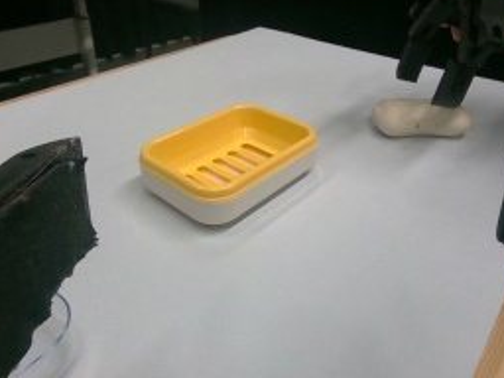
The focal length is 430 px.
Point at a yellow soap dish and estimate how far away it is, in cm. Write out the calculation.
Position in the image: (223, 162)
Opposite edges: (160, 194), (311, 126)
Apparent size = √((311 - 160)² + (194 - 126)²) = 166 px
True size ≈ 13.6 cm
Depth = focal length × true size / apparent size = 430 × 13.6 / 166 = 35.2 cm
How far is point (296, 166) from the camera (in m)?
0.33
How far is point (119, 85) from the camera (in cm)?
53.9
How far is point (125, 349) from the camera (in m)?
0.22
